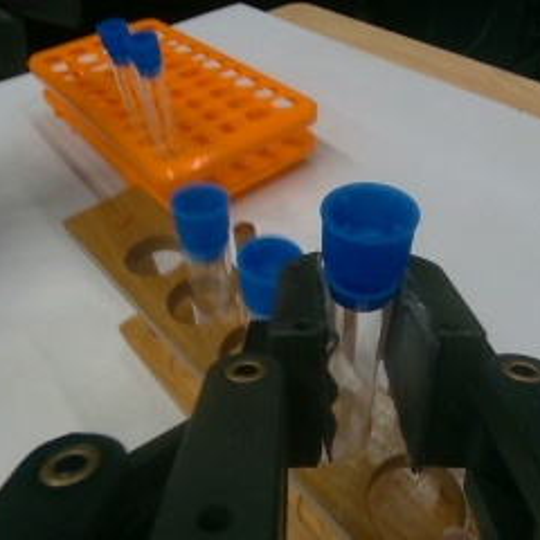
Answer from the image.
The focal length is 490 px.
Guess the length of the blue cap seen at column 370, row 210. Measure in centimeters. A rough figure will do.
About 2 cm

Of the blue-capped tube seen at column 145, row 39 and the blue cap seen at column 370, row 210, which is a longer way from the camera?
The blue-capped tube

